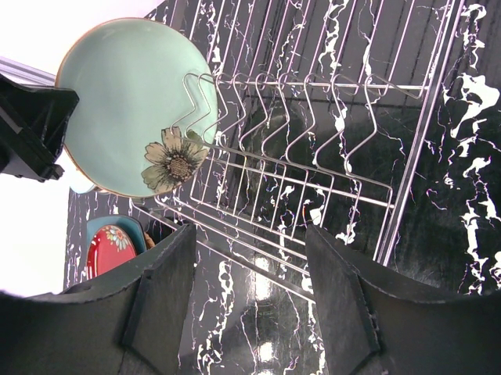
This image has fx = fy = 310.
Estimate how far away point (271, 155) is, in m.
0.396
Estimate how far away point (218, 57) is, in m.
0.480
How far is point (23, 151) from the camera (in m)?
0.219
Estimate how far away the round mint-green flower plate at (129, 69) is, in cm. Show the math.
True span ≈ 19.2 cm
Edge pixels: (125, 19), (152, 196)
Span in the image = √((152 - 125)² + (196 - 19)²) = 179 px
Distance from the camera = focal length · true span / span in the image = 310 · 19.2 / 179 = 33.3 cm
